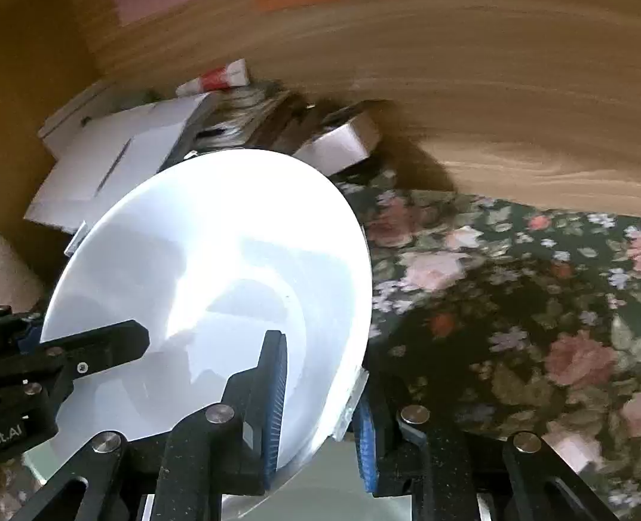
Prompt: Quick one: depth of the wooden back wall at pixel (501,98) (cm)? Roughly is fine.
Response: approx. 27 centimetres

Prompt: Along the viewing direction, how far away is the floral cloth at pixel (591,337) (cm)? Roughly is fine.
Response: approx. 22 centimetres

Prompt: Is the camera closer to point (82,248) than to point (622,326)? Write 1 for yes and 0 for no.
Response: 1

